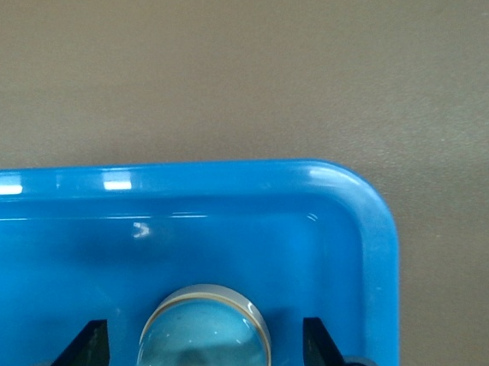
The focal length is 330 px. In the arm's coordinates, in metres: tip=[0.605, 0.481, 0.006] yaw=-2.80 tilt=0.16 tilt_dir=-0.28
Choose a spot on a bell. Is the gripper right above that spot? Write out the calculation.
Bell: pixel (204, 344)
Where the gripper would land: (205, 324)
Error right in the picture ≈ 0.005 m
Error up in the picture ≈ 0.003 m
Picture right, in the arm's axes = (cos(yaw), sin(yaw)) = (cos(-2.80), sin(-2.80)) = (-0.942, -0.335)
Picture up, in the arm's axes = (-sin(yaw), cos(yaw)) = (0.335, -0.942)
Move = error right × picture right + error up × picture up = 0.005 × (-0.942, -0.335) + 0.003 × (0.335, -0.942) = (-0.004, -0.005) m
Goal = tip + move = (0.605, 0.481) + (-0.004, -0.005) = (0.601, 0.476) m
Distance to move = √((-0.004)² + (-0.005)²) = 0.006 m
Lined up (within 0.02 m)? 0.006 < 0.02, so yes
